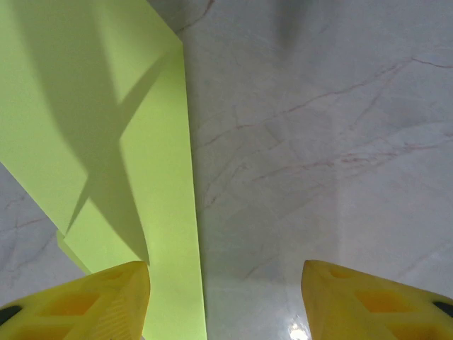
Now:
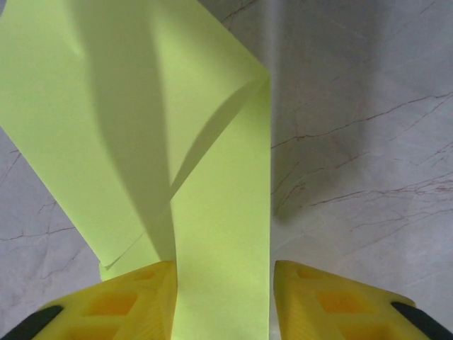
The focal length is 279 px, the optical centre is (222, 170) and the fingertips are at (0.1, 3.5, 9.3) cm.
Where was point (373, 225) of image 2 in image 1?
[299, 192]
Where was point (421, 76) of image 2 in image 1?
[324, 77]
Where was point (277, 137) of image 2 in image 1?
[221, 127]
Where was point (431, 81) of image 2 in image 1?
[331, 81]
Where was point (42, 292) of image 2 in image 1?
[10, 284]
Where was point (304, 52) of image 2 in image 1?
[239, 59]
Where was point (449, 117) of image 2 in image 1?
[345, 107]
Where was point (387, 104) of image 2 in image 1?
[303, 99]
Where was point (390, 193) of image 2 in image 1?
[310, 166]
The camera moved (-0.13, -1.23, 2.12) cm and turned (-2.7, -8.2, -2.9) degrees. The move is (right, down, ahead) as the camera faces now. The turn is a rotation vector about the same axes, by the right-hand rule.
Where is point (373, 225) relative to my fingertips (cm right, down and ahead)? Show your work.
Match in image 1: (299, 192)
Lens distortion: small
Without the rotation = (299, 192) rotated by (2.7, 8.2, 2.9) degrees = (343, 185)
Shift in y = 185 − 225 = -40 px
Pixels from centre = 185 − 170 = 15 px
Depth = (focal length × move down − pixels from centre × move ahead) / shift = (279 × (-1.23) − 15 × 2.12) / (-40) = (-343.17 − 31.8) / (-40) = -374.97 / (-40) = 9.4 cm
Right of the camera = (x − centre x) × depth / focal length = (373 − 222) × 9.4 / 279 = 5.1 cm
Down from the camera = (y − centre y) × depth / focal length = (225 − 170) × 9.4 / 279 = 1.9 cm
Offset = (right, down, depth) − fingertips = (5.1, 1.9, 9.4) − (0.1, 3.5, 9.3) = (5.0, -1.6, 0.1) cm
Is that point where the fingertips would close? no
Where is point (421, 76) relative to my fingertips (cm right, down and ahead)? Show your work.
Match in image 1: (324, 77)
Lens distortion: small
Without the rotation = (324, 77) rotated by (2.7, 8.2, 2.9) degrees = (380, 62)
Shift in x = 380 − 421 = -41 px
Pixels from centre = 380 − 222 = 158 px
Depth = (focal length × move right − pixels from centre × move ahead) / shift = (279 × (-0.13) − 158 × 2.12) / (-41) = (-36.27 − 334.96) / (-41) = -371.23 / (-41) = 9.1 cm
Right of the camera ≈ 6.6 cm
Down from the camera ≈ -3.1 cm
Offset = (right, down, depth) − fingertips = (6.6, -3.1, 9.1) − (0.1, 3.5, 9.3) = (6.5, -6.6, -0.2) cm
Is that point where the fingertips would close? no
